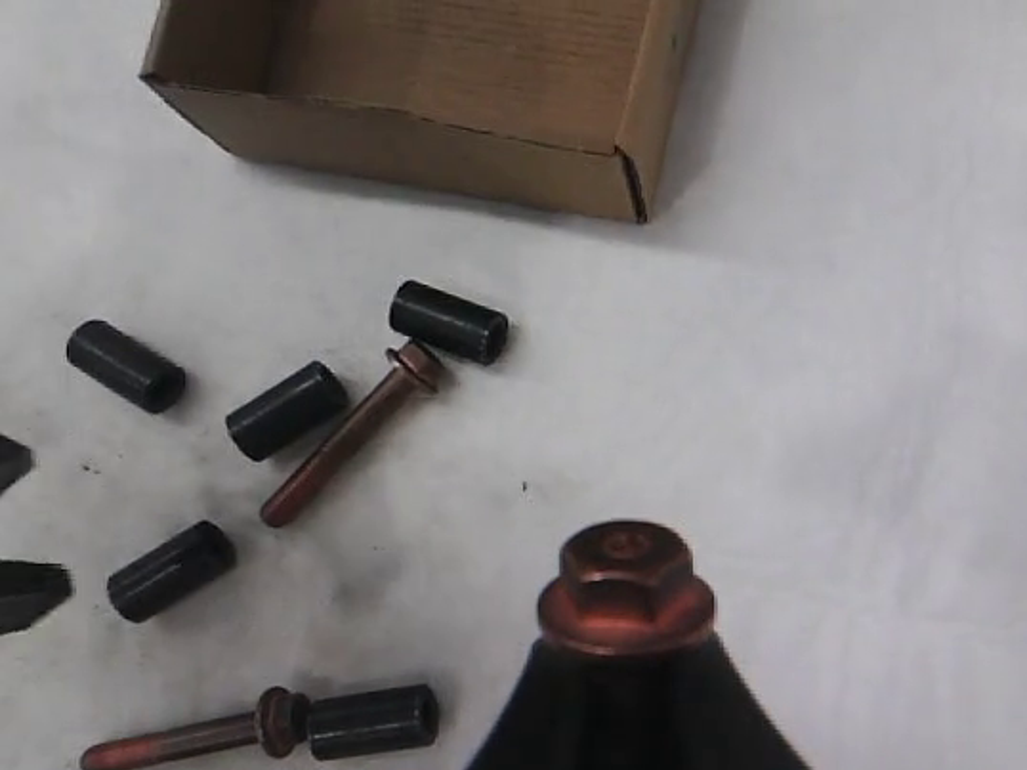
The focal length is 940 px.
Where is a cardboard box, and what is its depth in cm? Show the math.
Location: (382, 123)
Edges: (176, 111), (674, 111)
Apparent span = 674 - 176 = 498 px
Real span: about 14.9 cm
Distance = focal length * real span / apparent span = 940 * 14.9 / 498 = 28.1 cm
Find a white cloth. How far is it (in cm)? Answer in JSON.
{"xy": [955, 383], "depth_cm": 27.8}
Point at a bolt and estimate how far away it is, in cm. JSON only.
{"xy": [627, 581], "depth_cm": 9.9}
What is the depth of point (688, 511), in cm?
28.1
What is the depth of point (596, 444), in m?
0.287
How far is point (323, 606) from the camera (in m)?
0.289
